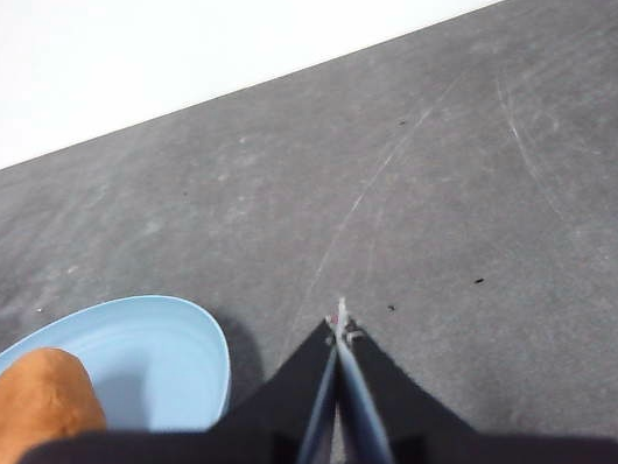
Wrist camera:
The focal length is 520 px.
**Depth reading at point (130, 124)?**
Approx. 792 mm

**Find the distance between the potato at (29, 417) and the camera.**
Approx. 246 mm

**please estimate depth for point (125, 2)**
Approx. 702 mm

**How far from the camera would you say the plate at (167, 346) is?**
Approx. 339 mm

